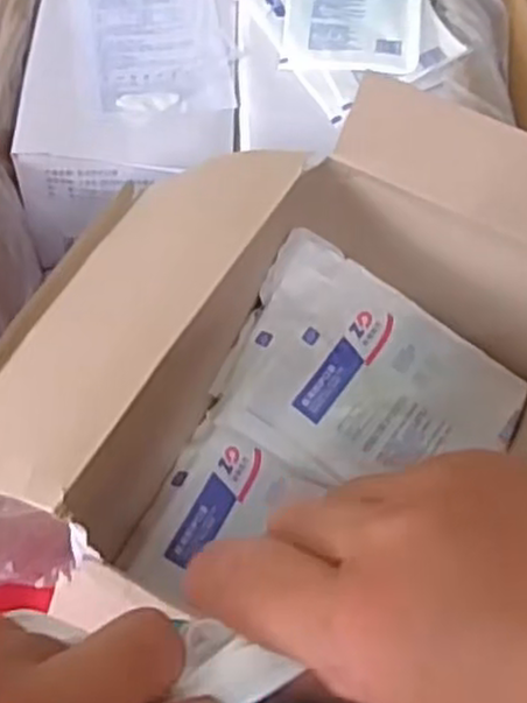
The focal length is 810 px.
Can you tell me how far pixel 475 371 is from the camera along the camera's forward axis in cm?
57.0

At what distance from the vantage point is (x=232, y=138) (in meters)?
0.715

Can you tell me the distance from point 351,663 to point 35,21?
2.378ft

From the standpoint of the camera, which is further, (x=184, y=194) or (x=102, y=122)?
(x=102, y=122)

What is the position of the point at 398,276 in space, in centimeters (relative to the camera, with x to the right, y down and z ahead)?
(9.4, -5.2, 56.5)

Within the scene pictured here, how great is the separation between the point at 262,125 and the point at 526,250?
0.315 m

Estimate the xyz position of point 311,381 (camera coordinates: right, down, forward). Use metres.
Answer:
(0.034, 0.020, 0.583)

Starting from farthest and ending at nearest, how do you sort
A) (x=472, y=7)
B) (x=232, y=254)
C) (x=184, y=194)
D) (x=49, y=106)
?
(x=472, y=7), (x=49, y=106), (x=184, y=194), (x=232, y=254)

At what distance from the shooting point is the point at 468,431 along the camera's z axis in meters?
0.575

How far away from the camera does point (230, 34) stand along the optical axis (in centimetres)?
76.4

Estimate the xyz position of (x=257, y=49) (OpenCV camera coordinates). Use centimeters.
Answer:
(-0.6, -28.9, 75.0)

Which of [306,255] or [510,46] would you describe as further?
[510,46]

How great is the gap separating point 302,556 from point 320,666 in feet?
0.079

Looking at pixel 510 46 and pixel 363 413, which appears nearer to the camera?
pixel 363 413

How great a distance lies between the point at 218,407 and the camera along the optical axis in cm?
58.8

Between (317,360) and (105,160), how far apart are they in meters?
0.269

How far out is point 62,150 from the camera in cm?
68.3

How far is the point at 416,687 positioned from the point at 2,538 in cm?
40.1

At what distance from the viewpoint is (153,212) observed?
565 mm

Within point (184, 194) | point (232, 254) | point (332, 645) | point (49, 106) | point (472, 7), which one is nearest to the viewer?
point (332, 645)

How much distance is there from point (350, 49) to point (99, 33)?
0.238 metres

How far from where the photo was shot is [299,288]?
0.577 meters

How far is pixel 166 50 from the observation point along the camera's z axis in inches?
29.40
